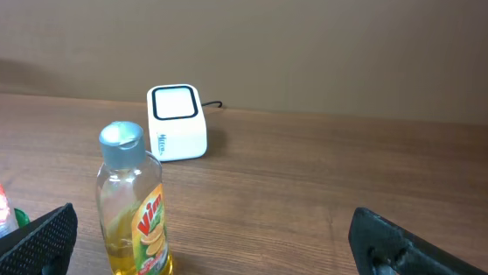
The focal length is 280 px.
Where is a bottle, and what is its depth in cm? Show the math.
Position in the image: (129, 192)
Endpoints: (97, 203), (162, 195)
Span in the image = √((162 - 97)² + (203 - 195)²) = 65 px
Real span ≈ 4.9 cm
Depth = focal length × real span / span in the image = 280 × 4.9 / 65 = 21.1 cm
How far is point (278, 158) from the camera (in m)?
0.461
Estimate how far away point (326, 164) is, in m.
0.444
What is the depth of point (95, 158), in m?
0.463
